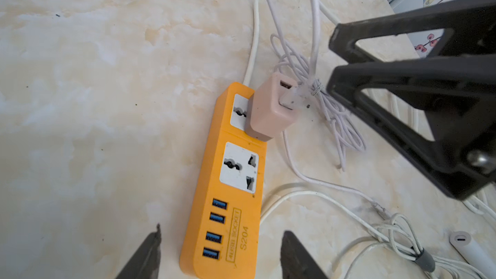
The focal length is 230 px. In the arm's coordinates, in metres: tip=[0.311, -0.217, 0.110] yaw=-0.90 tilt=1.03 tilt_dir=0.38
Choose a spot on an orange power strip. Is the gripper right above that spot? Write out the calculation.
Orange power strip: at (224, 199)
Going straight down, the gripper lands at: (166, 247)
Error right in the picture: about 0.032 m
Error up in the picture: about 0.029 m
Picture right, in the arm's axes = (cos(yaw), sin(yaw)) = (cos(-0.90), sin(-0.90)) = (0.622, -0.783)
Picture up, in the arm's axes = (-sin(yaw), cos(yaw)) = (0.783, 0.622)
Move = error right * picture right + error up * picture up = 0.032 * (0.622, -0.783) + 0.029 * (0.783, 0.622) = (0.043, -0.007) m
Goal = tip + move = (0.311, -0.217) + (0.043, -0.007) = (0.354, -0.224) m
Length of the move = sqrt(0.043^2 + (-0.007)^2) = 0.044 m
Lined up (within 0.02 m)? 0.044 >= 0.02, so no
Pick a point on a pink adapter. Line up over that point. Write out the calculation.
Pink adapter: at (267, 108)
Going straight down, the gripper lands at: (166, 247)
Error right in the picture: about 0.053 m
Error up in the picture: about 0.089 m
Picture right, in the arm's axes = (cos(yaw), sin(yaw)) = (cos(-0.90), sin(-0.90)) = (0.622, -0.783)
Picture up, in the arm's axes = (-sin(yaw), cos(yaw)) = (0.783, 0.622)
Move = error right * picture right + error up * picture up = 0.053 * (0.622, -0.783) + 0.089 * (0.783, 0.622) = (0.103, 0.014) m
Goal = tip + move = (0.311, -0.217) + (0.103, 0.014) = (0.414, -0.203) m
Length of the move = sqrt(0.103^2 + 0.014^2) = 0.104 m
Already lined up (within 0.02 m)? 0.104 >= 0.02, so no
